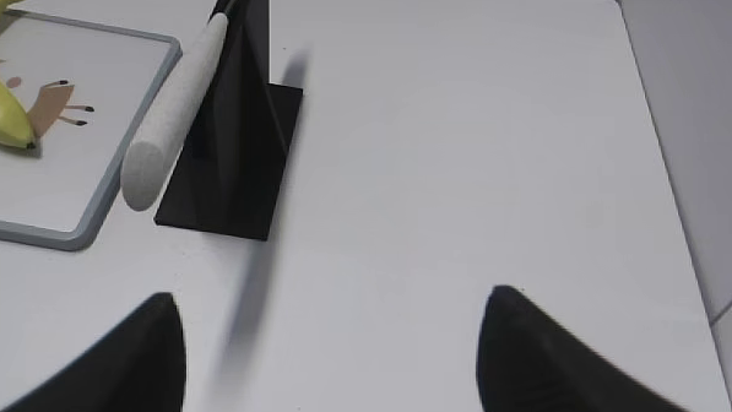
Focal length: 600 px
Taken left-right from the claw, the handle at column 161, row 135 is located 7.3 cm to the left.
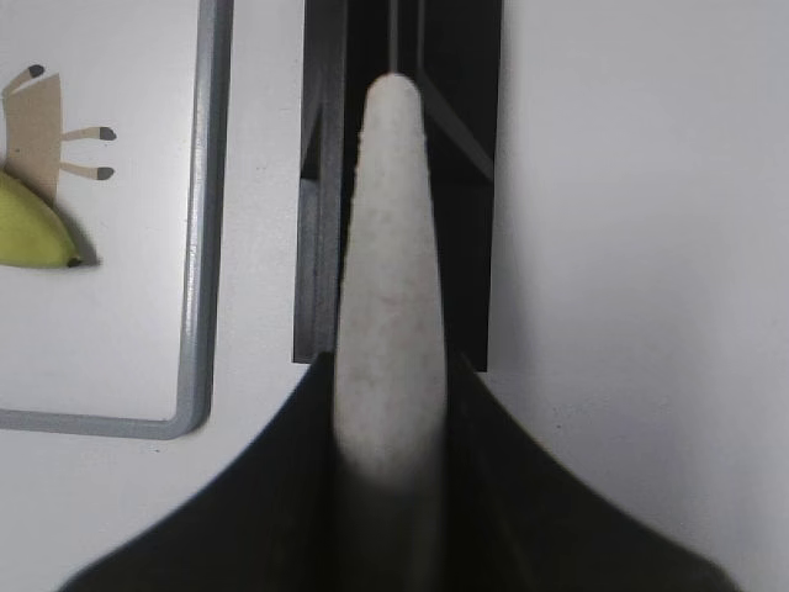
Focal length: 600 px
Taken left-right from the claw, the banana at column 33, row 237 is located 12.9 cm to the left.
